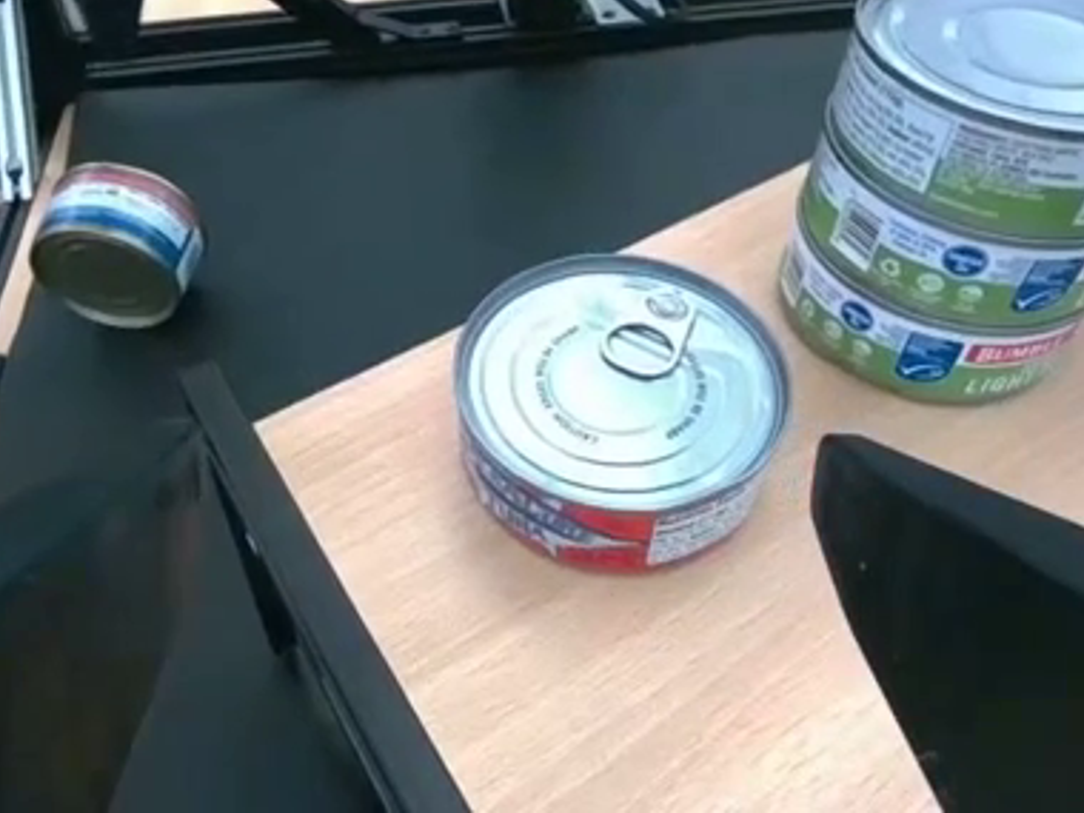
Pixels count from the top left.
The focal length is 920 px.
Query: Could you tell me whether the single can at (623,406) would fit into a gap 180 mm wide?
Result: Yes
